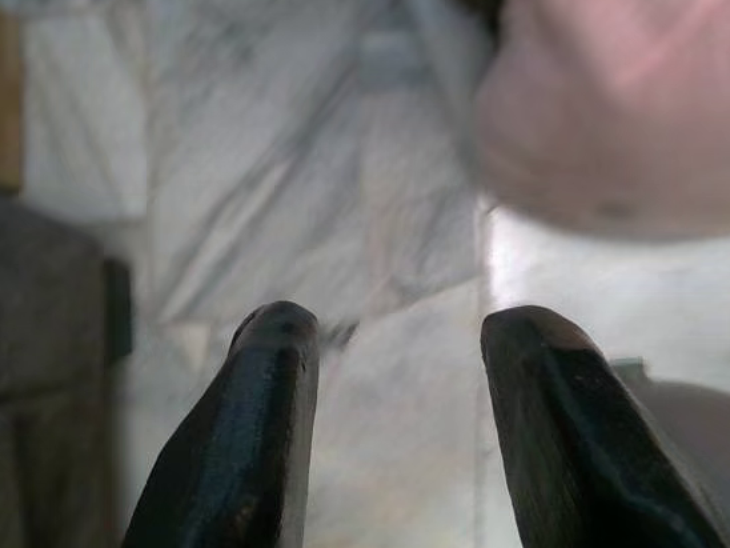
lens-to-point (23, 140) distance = 30.1 inches.
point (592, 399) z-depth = 2.5 inches.
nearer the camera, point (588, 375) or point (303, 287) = Point (588, 375).
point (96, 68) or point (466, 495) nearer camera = Point (466, 495).
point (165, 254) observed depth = 27.1 inches.
